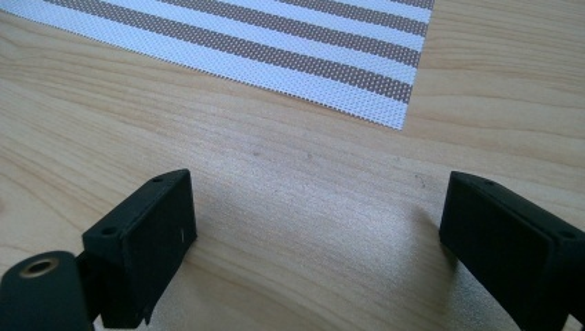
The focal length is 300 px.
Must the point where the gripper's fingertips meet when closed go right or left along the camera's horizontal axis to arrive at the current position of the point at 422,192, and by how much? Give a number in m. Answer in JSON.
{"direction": "right", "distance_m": 0.039}

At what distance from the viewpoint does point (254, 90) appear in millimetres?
131

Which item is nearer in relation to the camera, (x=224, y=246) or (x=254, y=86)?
(x=224, y=246)

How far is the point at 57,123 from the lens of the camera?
0.123 meters

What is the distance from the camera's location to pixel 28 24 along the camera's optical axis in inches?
5.97

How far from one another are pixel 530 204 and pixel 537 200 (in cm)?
5.4

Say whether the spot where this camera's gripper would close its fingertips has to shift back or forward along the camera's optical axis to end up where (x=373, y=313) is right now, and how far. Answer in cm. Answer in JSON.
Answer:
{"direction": "back", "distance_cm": 2.2}

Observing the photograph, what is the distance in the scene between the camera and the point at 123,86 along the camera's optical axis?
0.132 m

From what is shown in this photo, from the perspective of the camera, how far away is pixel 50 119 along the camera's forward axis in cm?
12.4

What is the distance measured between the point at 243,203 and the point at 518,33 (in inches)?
6.30

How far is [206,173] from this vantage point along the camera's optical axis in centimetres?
11.3

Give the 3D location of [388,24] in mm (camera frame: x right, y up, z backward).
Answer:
(49, 72, -152)

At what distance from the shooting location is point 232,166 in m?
0.114

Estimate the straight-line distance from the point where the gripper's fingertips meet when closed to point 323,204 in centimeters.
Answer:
1.0

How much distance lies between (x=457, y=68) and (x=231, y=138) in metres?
0.109

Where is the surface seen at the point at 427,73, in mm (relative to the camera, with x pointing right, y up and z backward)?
(62, 42, -137)

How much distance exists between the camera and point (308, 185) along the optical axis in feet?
0.362

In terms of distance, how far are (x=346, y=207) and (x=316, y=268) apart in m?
0.024

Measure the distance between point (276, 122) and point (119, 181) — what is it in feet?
0.210

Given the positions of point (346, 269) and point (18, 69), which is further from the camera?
point (18, 69)

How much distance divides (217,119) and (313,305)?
0.261 feet

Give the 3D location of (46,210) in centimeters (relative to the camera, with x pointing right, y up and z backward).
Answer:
(-8.7, -1.6, -10.6)

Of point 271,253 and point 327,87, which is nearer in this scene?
point 271,253

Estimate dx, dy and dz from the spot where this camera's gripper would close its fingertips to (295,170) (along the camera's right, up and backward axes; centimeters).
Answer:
(-0.7, 0.5, -0.1)

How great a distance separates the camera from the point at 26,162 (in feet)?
0.377
